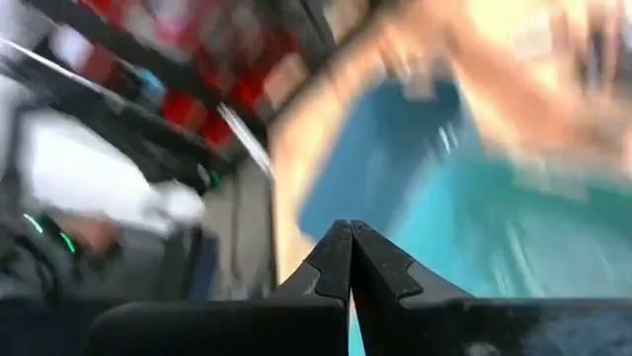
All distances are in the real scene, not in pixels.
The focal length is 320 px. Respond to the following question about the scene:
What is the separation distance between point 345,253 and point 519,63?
339 millimetres

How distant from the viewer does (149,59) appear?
56.0 cm

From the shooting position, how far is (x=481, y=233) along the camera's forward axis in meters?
0.27

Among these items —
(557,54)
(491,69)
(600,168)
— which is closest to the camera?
(600,168)

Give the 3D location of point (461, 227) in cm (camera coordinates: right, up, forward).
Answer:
(11.8, -4.1, 26.9)

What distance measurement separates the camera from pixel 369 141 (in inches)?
14.63

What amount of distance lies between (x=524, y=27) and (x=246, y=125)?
51.4cm

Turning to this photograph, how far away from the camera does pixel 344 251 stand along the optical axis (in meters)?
0.08

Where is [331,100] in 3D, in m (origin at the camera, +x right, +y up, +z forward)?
(0.017, 0.138, 0.566)

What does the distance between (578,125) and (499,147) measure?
62mm

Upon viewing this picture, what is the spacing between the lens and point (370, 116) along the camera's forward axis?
1.222 feet

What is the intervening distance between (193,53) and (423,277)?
0.64 m

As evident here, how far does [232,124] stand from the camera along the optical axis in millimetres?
652

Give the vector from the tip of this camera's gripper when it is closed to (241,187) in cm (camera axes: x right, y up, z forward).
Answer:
(-18.8, -0.1, 59.7)

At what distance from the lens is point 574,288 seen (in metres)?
0.22

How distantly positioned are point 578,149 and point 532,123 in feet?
0.15

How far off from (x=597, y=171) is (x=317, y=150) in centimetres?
36.8

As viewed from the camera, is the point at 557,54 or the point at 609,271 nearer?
the point at 609,271

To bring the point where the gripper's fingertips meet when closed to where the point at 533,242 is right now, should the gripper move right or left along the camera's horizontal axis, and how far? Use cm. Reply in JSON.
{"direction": "right", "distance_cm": 15.5}

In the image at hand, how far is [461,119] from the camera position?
0.34 meters

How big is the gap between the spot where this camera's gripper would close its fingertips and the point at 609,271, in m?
0.21

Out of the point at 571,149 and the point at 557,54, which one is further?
the point at 557,54

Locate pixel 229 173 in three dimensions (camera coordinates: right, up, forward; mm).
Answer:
(-227, 13, 789)

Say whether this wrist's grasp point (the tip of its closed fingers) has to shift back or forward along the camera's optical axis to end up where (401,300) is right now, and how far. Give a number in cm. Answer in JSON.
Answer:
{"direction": "back", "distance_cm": 5.1}

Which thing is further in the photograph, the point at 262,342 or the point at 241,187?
the point at 241,187

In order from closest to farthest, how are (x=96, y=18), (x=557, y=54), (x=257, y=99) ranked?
(x=557, y=54), (x=96, y=18), (x=257, y=99)

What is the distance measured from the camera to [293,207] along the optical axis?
1.705ft
